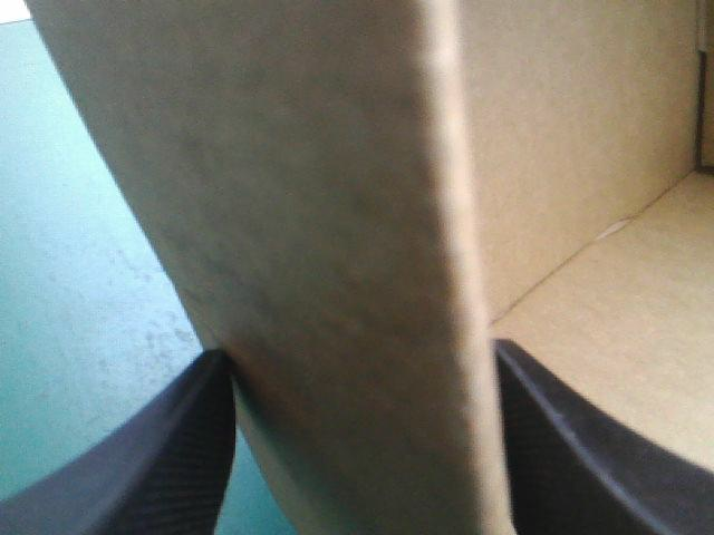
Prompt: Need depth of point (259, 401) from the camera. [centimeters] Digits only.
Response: 12.0

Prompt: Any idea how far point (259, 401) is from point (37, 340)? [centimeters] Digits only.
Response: 31.4

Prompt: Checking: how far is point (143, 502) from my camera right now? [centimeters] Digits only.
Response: 7.1

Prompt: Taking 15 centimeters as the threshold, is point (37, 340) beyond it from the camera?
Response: Yep.

